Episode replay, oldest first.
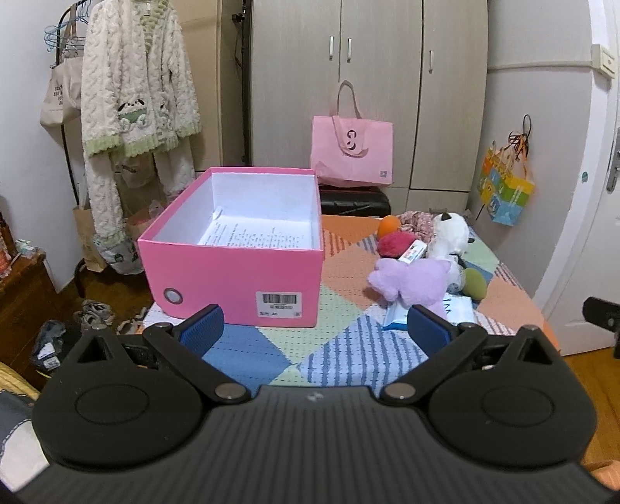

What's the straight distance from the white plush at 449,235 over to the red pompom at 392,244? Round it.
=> 11 centimeters
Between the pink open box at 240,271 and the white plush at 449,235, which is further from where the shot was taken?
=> the white plush
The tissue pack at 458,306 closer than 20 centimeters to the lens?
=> no
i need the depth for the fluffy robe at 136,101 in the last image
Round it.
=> 74 centimeters
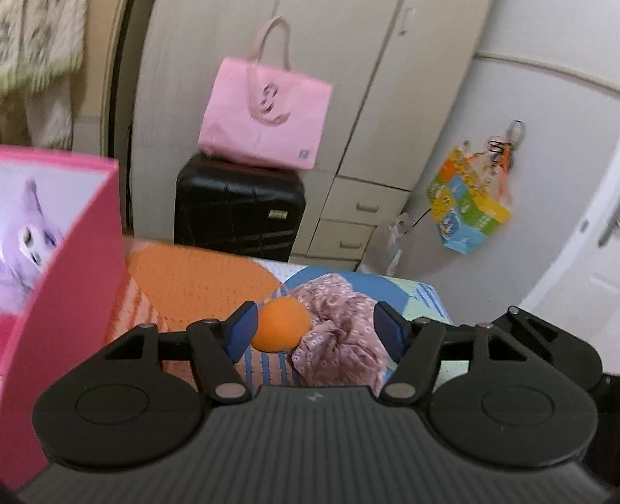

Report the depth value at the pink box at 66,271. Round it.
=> 10 centimeters
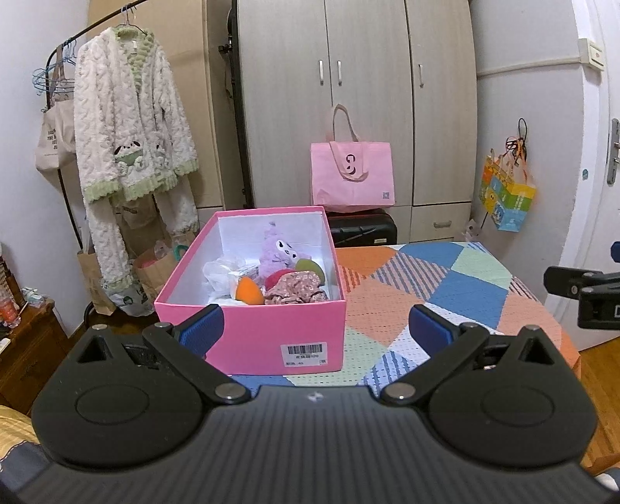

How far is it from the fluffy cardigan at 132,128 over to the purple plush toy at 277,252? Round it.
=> 72 centimeters
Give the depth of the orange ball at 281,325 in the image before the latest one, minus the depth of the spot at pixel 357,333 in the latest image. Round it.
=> -18 centimeters
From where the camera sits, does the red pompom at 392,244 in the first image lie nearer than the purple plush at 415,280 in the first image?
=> no
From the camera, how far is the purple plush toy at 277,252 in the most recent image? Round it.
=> 49 centimeters
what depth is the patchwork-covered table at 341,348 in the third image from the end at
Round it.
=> 30 centimeters
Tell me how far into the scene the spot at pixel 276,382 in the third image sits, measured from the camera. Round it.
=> 30 centimeters
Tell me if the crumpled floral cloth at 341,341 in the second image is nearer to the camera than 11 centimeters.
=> no
